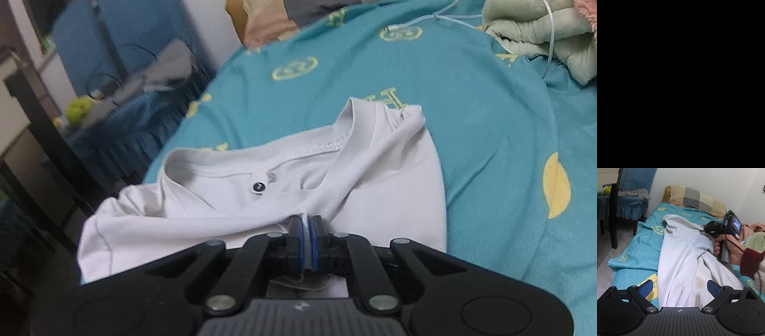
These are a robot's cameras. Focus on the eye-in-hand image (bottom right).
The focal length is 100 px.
Depth check: is the spot at pixel 741,207 in front of the white T-shirt located at 683,250 from the camera's point of view?
1: Yes
2: No
2
In the actual world, the blue-covered chair located at 628,206 is how far from the spot at pixel 741,207?
1: 60 inches
2: 120 inches
1
Compare the depth of the teal bed sheet located at 644,240 and the spot at pixel 735,248; which is closer to the camera?
1: the teal bed sheet located at 644,240
2: the spot at pixel 735,248
2
In this picture, how far from the camera is the blue-covered chair located at 628,206?
1: 30 inches
2: 290 inches
3: 136 inches
4: 64 inches
1
For this image, is the checked pillow located at 698,200 less than 60 inches away from the camera?
1: No
2: Yes
2
Judging from the image, how far is the white T-shirt located at 683,250 from the teal bed sheet located at 644,240?
1: 6 inches
2: 8 inches
3: 12 inches
1
Between the spot at pixel 669,240 and the spot at pixel 629,230, what's closest to the camera?
1: the spot at pixel 629,230
2: the spot at pixel 669,240
2
Which is farther from the spot the photo was taken from, the spot at pixel 691,182 or the spot at pixel 739,209?
1: the spot at pixel 691,182
2: the spot at pixel 739,209
2
